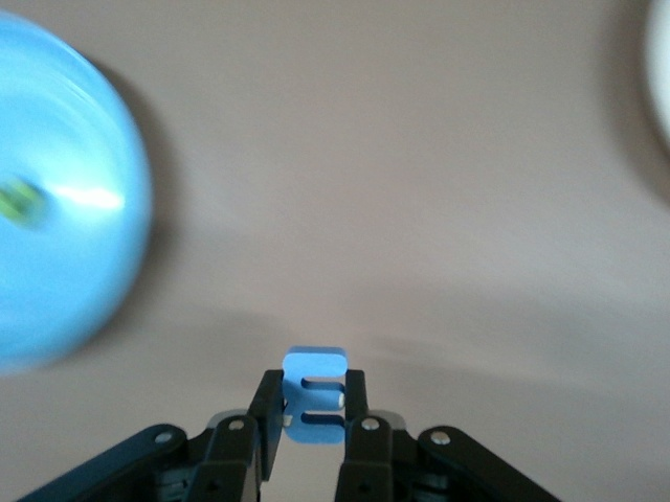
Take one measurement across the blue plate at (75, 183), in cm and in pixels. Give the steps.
Real size ≈ 17.0 cm
Edge pixels: (75, 51), (75, 347)
Size in pixels = 347 - 51 = 296 px
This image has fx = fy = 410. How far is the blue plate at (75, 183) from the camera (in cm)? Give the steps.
Distance = focal length * real size / size in pixels = 410 * 17.0 / 296 = 23.5 cm
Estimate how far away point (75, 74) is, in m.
0.226
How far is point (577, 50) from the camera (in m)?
0.235
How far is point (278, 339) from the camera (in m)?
0.241
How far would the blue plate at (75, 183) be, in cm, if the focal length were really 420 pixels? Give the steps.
Distance = focal length * real size / size in pixels = 420 * 17.0 / 296 = 24.1 cm
